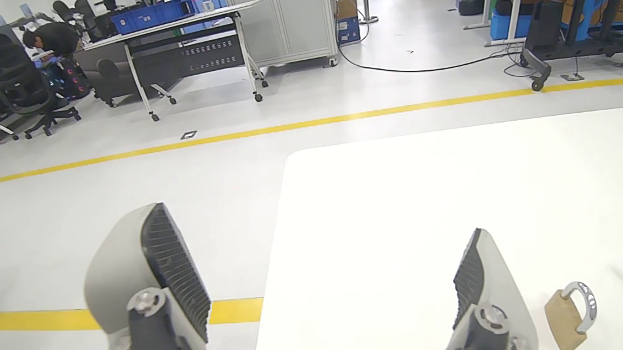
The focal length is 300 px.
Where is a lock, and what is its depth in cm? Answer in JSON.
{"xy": [569, 321], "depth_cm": 23.2}
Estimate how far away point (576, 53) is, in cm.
197.7
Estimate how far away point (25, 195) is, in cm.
219.3
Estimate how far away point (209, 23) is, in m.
2.620
